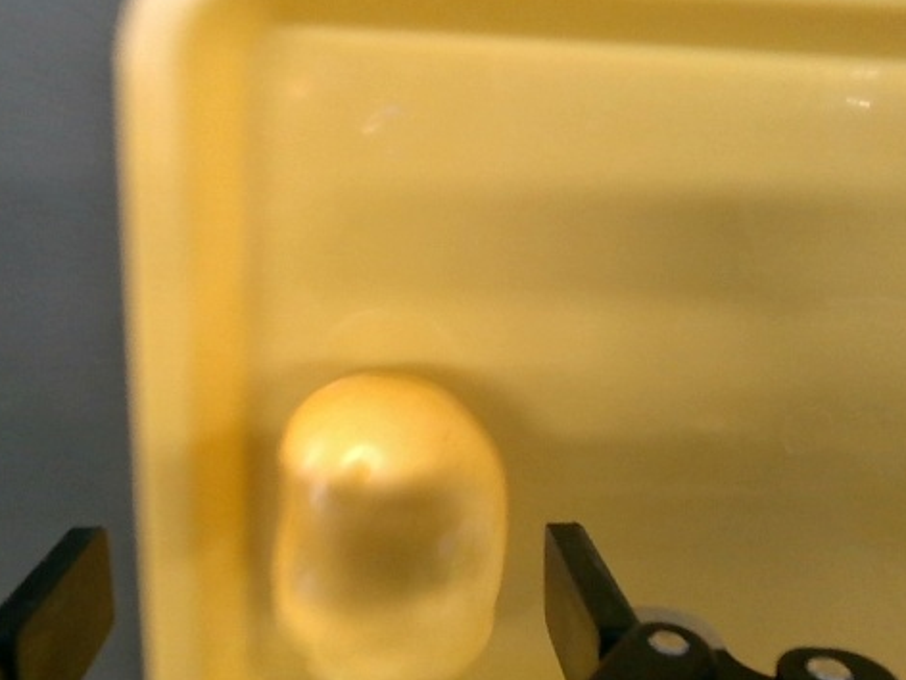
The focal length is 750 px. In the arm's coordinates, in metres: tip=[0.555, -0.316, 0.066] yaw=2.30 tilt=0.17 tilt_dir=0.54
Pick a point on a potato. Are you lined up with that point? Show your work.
Potato: at (390, 536)
Where the gripper would land: (337, 520)
Error right in the image: about 0.013 m
Error up in the image: about -0.004 m
Image right, in the arm's axes = (cos(yaw), sin(yaw)) = (cos(2.30), sin(2.30)) = (-0.666, 0.746)
Image up, in the arm's axes = (-sin(yaw), cos(yaw)) = (-0.746, -0.666)
Move = error right * image right + error up * image up = 0.013 * (-0.666, 0.746) + (-0.004) * (-0.746, -0.666) = (-0.006, 0.012) m
Target = tip + move = (0.555, -0.316) + (-0.006, 0.012) = (0.549, -0.304) m
Distance to move = sqrt((-0.006)^2 + 0.012^2) = 0.013 m
Lined up (within 0.02 m)? 0.013 < 0.02, so yes
